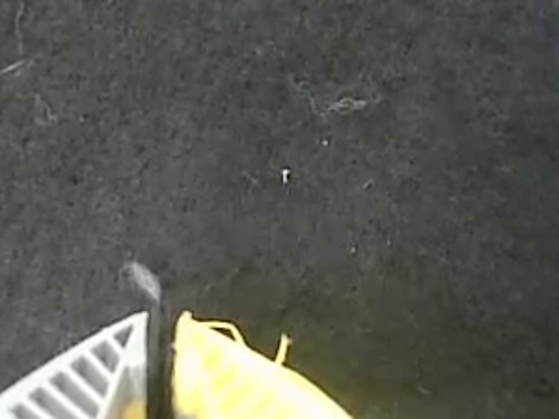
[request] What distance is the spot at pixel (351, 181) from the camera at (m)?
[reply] 0.171 metres from the camera.
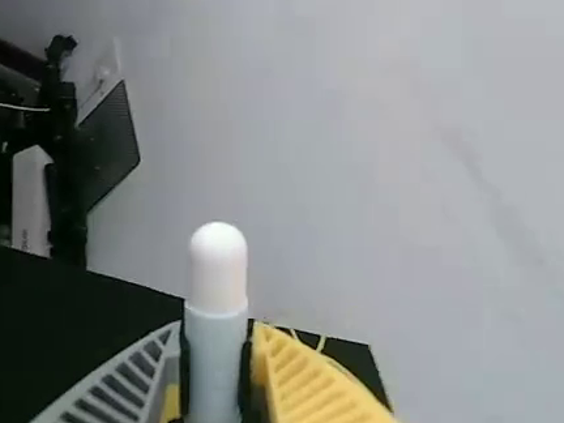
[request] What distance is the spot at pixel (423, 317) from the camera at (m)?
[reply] 0.670 metres from the camera.
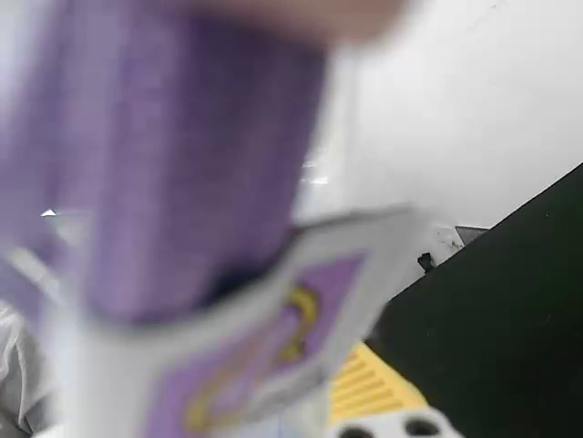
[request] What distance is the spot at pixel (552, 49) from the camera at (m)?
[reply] 0.743 metres from the camera.
